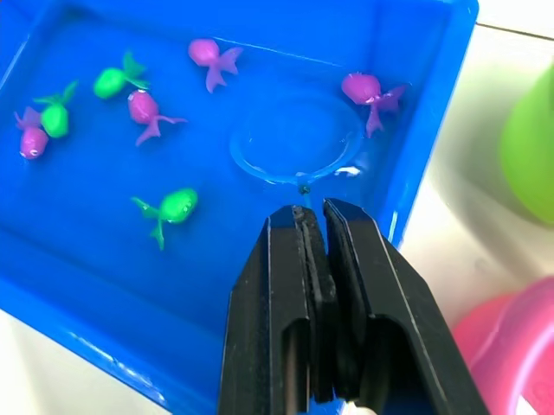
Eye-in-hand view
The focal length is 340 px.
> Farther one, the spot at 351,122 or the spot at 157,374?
the spot at 351,122
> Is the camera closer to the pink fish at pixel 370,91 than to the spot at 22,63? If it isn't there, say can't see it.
yes
